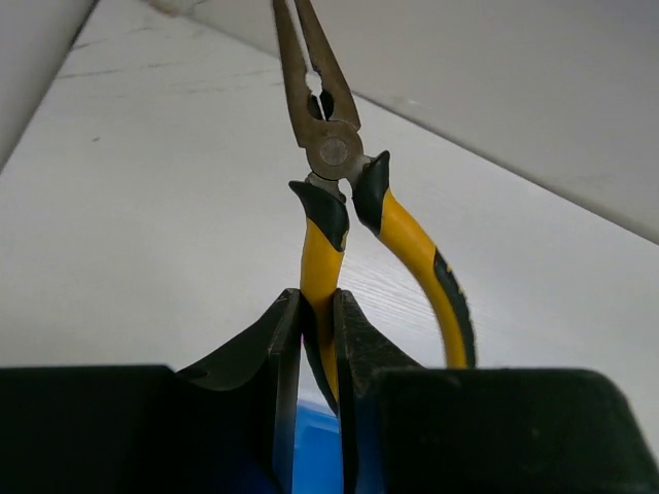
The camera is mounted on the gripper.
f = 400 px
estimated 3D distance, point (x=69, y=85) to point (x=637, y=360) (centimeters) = 74.7
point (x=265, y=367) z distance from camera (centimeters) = 7.7
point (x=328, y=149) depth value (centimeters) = 12.7
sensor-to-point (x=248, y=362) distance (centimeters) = 8.1
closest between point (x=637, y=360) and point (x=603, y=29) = point (x=603, y=29)
